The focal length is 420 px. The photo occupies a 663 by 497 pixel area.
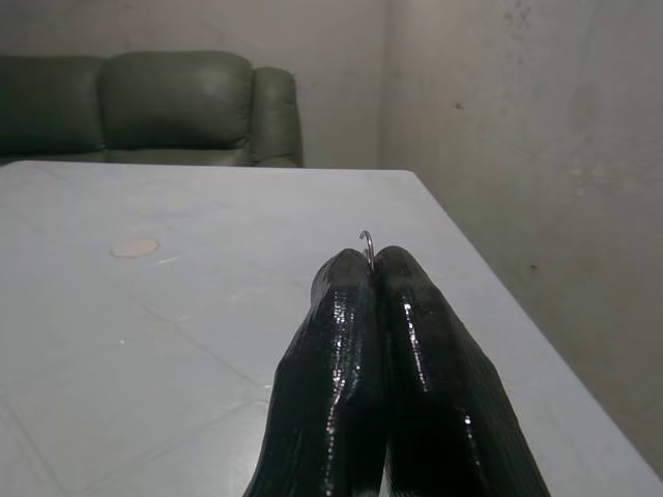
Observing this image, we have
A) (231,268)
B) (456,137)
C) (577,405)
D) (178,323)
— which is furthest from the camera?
(456,137)

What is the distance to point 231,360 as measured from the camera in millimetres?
285

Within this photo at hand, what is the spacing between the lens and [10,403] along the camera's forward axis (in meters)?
0.251

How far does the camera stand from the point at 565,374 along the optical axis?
273 millimetres

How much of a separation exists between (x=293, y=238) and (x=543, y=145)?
384 millimetres

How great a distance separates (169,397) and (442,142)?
0.857 meters

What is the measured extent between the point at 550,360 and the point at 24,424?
328 millimetres

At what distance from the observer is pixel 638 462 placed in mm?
212

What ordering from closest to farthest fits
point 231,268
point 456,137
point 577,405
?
point 577,405 → point 231,268 → point 456,137

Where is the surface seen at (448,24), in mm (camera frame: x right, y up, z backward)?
(255, 484, -932)

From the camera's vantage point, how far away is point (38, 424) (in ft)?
0.774

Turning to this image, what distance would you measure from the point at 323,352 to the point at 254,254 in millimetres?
383

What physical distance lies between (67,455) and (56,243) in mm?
312

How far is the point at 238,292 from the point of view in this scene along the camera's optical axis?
0.367m

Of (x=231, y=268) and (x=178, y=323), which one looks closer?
(x=178, y=323)

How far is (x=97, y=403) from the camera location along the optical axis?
9.81 inches

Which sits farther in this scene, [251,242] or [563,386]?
[251,242]

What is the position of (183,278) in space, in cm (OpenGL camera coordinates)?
(-13.9, -3.4, -39.1)

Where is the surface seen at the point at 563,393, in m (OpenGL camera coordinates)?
(0.141, -0.094, -0.257)

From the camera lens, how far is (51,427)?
0.234m

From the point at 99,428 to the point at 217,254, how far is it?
22.4 centimetres

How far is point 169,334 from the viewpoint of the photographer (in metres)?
0.311

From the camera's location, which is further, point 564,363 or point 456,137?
point 456,137
